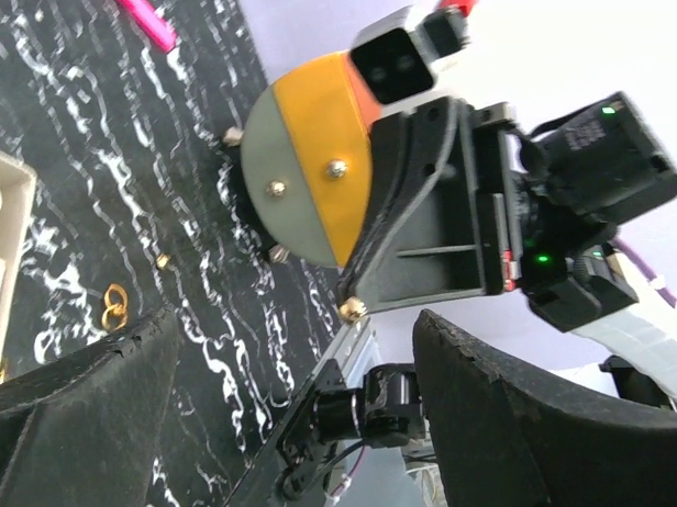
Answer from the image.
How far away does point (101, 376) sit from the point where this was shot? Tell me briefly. The camera sees point (101, 376) at a depth of 8.9 centimetres.
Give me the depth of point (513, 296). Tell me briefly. Relative to the camera, point (513, 296) sits at a depth of 79.7 centimetres.
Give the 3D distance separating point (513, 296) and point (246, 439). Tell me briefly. The distance separating point (513, 296) and point (246, 439) is roughly 51.1 centimetres.
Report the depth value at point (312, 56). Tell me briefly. The range from the camera to point (312, 56) is 75.7 centimetres.
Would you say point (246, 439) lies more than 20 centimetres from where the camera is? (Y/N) Y.
